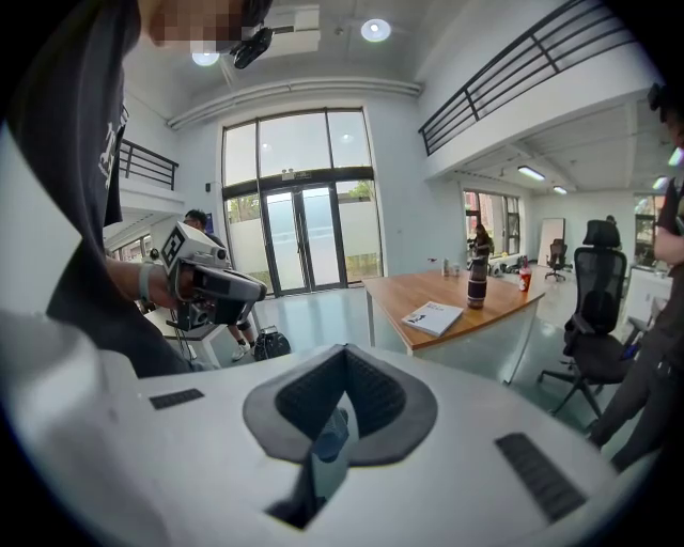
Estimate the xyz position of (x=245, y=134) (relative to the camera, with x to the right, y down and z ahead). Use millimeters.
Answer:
(-2492, -3346, 2952)

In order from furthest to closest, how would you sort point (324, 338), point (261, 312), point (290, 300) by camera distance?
point (290, 300) > point (261, 312) > point (324, 338)

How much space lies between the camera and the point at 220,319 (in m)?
0.222

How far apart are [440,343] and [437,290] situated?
56.5 cm

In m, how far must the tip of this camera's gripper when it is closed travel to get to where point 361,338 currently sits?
1.917

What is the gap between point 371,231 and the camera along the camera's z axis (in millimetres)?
3738

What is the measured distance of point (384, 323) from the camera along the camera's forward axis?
83.12 inches

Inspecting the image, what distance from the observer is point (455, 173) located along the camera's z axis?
3319mm

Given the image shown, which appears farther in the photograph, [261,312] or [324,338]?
[261,312]

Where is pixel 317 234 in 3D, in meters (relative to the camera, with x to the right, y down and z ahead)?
(-0.615, -0.759, 3.580)

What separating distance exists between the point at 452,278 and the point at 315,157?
12.173 feet

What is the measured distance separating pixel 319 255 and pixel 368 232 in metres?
1.273

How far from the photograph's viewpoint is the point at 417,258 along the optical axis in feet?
11.884

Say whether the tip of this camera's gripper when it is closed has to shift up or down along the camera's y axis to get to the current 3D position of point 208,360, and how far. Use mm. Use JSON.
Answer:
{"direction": "down", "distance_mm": 507}

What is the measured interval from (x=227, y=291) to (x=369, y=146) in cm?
437.1

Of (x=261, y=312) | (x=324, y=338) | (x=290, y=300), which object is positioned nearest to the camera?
(x=324, y=338)

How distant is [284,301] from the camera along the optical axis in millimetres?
3388

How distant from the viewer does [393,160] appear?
321.5 cm

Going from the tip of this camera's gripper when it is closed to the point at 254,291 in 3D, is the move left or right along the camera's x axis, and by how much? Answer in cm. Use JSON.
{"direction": "left", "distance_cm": 11.2}

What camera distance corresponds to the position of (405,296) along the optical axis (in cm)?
99.3

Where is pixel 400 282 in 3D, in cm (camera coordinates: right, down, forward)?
(46.1, 12.2, 131.1)

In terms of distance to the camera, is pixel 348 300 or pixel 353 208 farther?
pixel 353 208

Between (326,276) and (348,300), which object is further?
(326,276)

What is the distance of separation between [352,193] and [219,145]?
3523mm

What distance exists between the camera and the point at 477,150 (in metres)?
1.767

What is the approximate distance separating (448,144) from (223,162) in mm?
4980

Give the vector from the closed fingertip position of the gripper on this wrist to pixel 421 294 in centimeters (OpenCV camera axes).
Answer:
(50.6, 11.9, 88.6)
